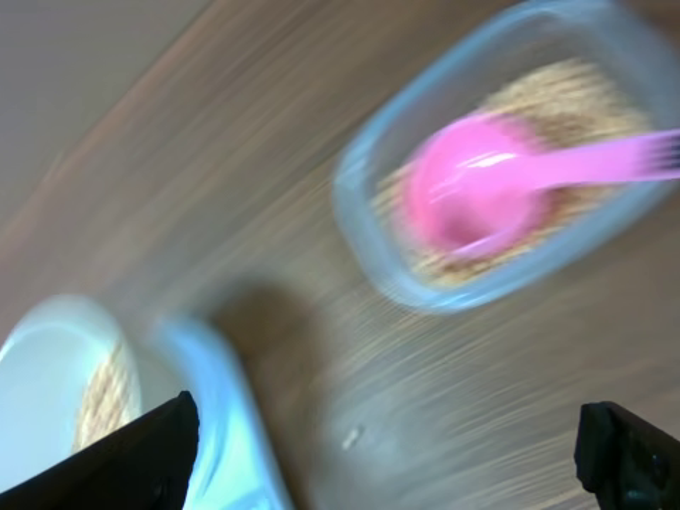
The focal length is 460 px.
the pink scoop offset from the gripper tips along pointing direction: 16.1 cm.
gripper lateral delta to the pink scoop: 4.4 cm to the right.
